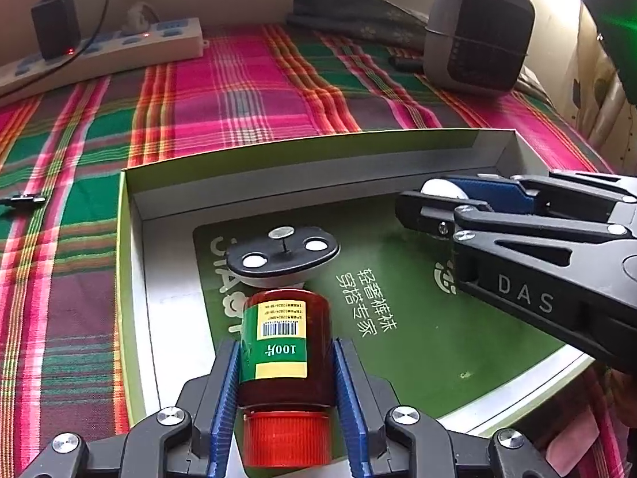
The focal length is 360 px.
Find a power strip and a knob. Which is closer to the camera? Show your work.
Power strip: at (100, 59), depth ≈ 27.0 cm
Knob: at (282, 254), depth ≈ 13.8 cm
Depths: 13.8 < 27.0
Answer: knob
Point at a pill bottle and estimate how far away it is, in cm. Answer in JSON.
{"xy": [285, 355], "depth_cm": 10.0}
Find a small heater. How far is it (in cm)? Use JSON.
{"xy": [480, 30], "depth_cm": 24.1}
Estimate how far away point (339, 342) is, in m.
0.112
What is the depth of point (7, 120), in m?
0.241
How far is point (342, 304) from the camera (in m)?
0.149
